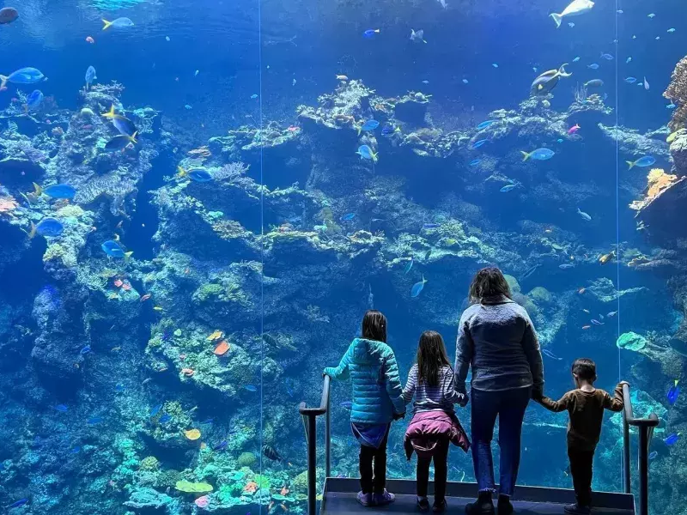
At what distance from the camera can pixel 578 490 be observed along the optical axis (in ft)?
7.97

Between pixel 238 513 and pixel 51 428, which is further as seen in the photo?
pixel 51 428

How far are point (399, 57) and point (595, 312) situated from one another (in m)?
11.5

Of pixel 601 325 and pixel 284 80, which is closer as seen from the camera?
pixel 601 325

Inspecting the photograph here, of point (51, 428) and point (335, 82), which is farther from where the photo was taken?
point (335, 82)

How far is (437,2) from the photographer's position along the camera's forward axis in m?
15.7

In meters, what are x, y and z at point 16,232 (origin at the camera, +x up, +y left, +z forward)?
(0.74, 9.57, 12.39)

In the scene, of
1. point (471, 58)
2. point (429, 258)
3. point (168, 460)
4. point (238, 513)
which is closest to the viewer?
point (238, 513)

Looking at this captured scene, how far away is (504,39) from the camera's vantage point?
1742 cm

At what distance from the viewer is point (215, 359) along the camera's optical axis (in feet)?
36.1

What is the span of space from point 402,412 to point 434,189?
1324cm

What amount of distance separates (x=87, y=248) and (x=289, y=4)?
12445 millimetres

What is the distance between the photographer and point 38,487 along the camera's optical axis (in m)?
10.2

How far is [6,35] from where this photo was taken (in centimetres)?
1934

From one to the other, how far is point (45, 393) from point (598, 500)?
13785 mm

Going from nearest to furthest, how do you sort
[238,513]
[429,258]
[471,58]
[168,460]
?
[238,513] < [168,460] < [429,258] < [471,58]

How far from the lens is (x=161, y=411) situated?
10.9m

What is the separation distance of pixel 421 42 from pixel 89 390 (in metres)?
16.2

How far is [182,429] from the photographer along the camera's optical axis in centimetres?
1040

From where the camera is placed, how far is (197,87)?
832 inches

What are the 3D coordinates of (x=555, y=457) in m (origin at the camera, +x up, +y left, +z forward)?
(-5.80, -6.14, 12.83)

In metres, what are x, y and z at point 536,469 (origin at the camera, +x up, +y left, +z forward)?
(-6.17, -5.61, 12.85)

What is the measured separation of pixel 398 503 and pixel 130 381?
12033 mm
